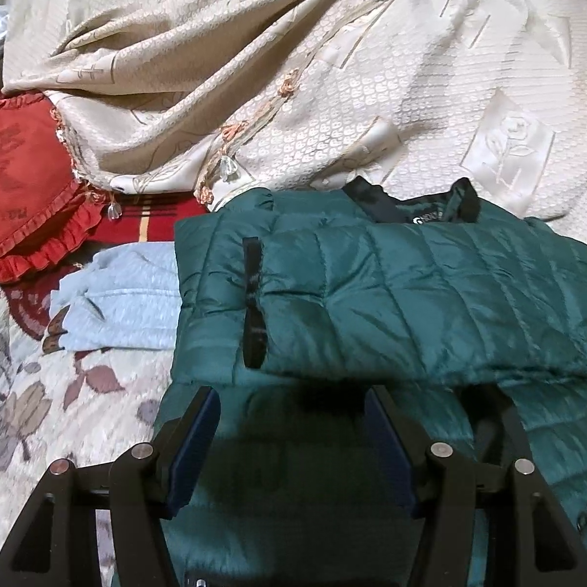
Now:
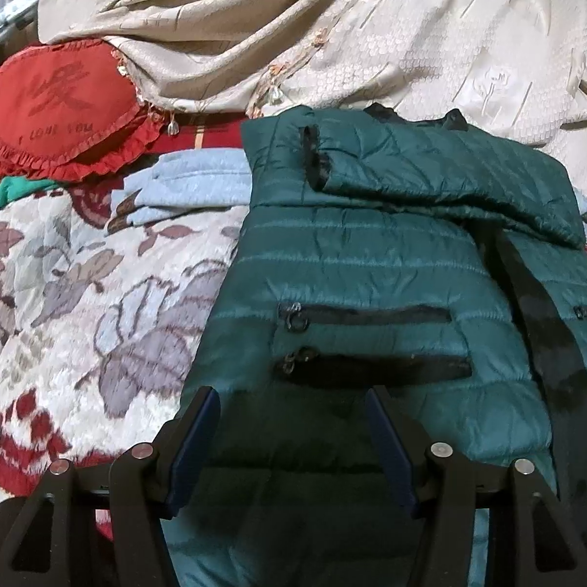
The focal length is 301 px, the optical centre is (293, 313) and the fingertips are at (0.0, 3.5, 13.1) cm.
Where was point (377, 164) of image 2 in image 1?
[345, 319]
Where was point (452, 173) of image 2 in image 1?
[458, 334]
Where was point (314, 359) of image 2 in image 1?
out of view
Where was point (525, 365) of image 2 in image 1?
out of view
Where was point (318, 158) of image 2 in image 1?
[253, 322]
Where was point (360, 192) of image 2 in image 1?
[311, 380]
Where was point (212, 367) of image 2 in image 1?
out of view
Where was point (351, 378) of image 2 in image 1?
out of view
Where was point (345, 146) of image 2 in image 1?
[301, 284]
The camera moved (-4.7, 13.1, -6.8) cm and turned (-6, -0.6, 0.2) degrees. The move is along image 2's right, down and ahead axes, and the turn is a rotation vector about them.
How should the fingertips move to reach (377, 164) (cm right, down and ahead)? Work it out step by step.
Match in image 1: (345, 319)
Lens distortion: too large to triangulate
Estimated depth ≈ 26.1 cm
Right of the camera ≈ 8.2 cm
Down from the camera ≈ -14.6 cm
Offset = (right, down, depth) − fingertips = (8.2, -14.6, 26.1) − (0.0, 3.5, 13.1) = (8.2, -18.1, 13.0) cm
Between the fingers? no
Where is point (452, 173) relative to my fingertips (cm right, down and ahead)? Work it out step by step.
Match in image 1: (458, 334)
Lens distortion: too large to triangulate
Estimated depth ≈ 24.2 cm
Right of the camera ≈ 15.6 cm
Down from the camera ≈ -13.8 cm
Offset = (right, down, depth) − fingertips = (15.6, -13.8, 24.2) − (0.0, 3.5, 13.1) = (15.6, -17.3, 11.1) cm
Between the fingers? no
